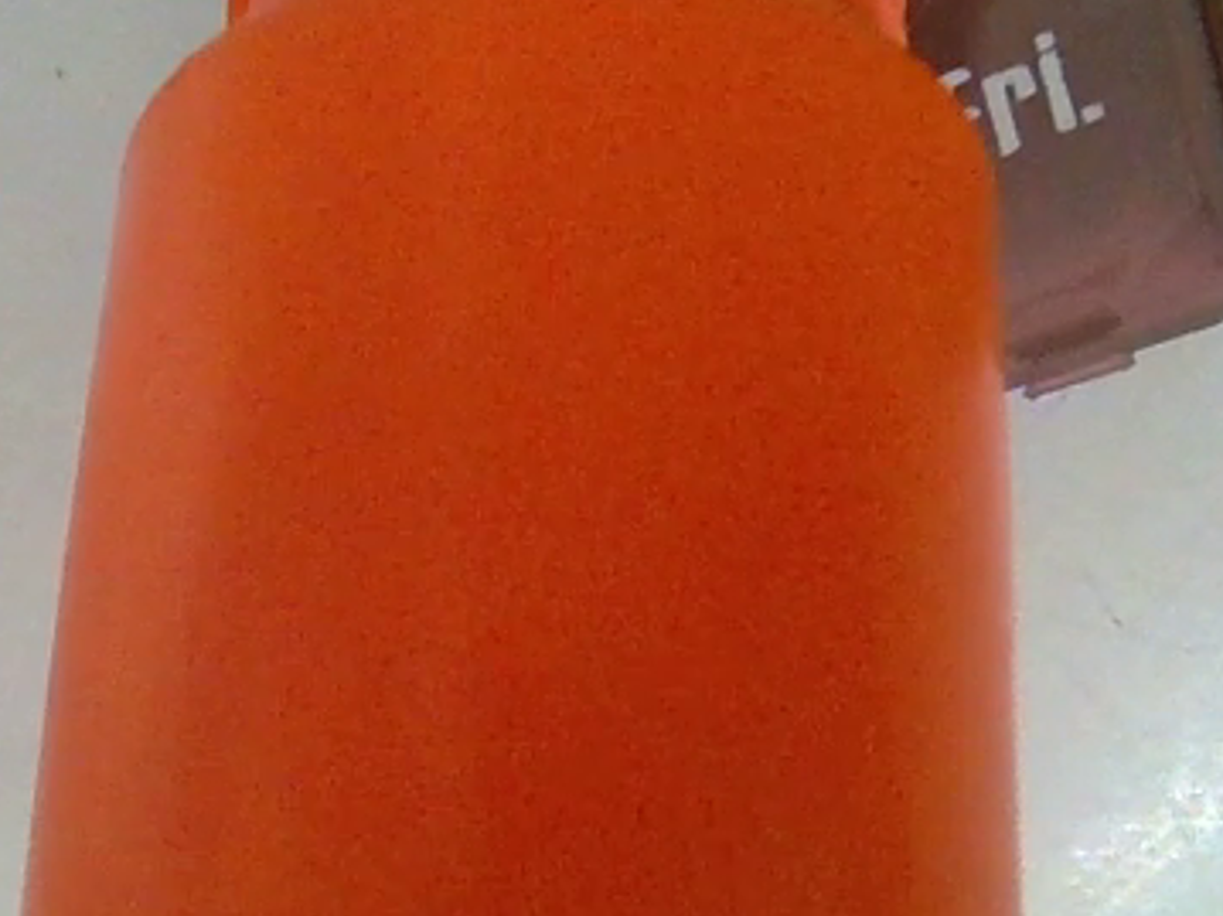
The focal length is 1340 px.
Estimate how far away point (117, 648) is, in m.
0.065
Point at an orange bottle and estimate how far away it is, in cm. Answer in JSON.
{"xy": [536, 662], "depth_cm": 5.8}
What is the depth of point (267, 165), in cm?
6.5
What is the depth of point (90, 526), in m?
0.070
